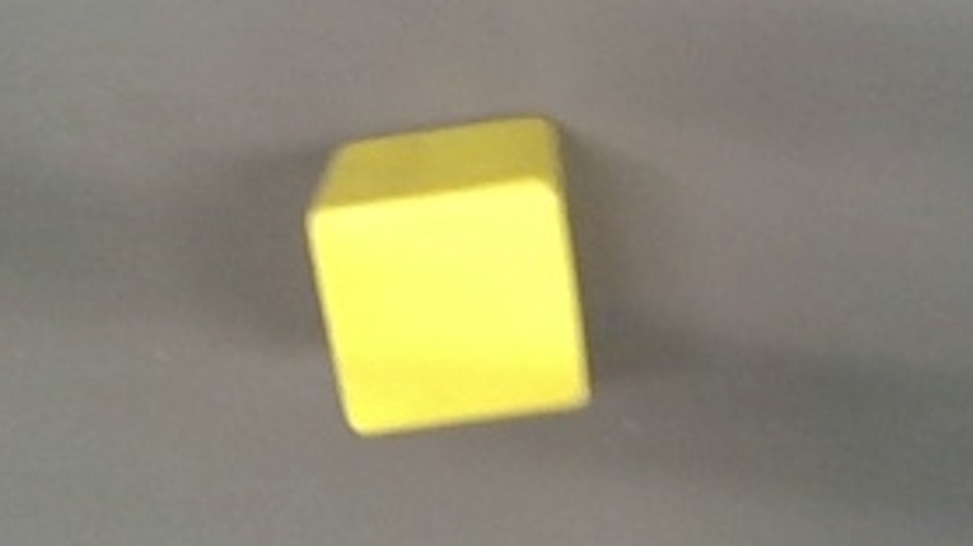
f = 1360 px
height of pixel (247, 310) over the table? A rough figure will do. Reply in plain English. Relative to the table, the height of pixel (247, 310) is 0 cm.
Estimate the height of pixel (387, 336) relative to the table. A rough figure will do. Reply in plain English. Pixel (387, 336) is 5 cm above the table.
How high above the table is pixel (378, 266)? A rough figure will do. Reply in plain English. Measured up from the table, pixel (378, 266) is at 5 cm.
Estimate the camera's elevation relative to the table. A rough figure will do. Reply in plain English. The lens's height over the table is 30 cm.
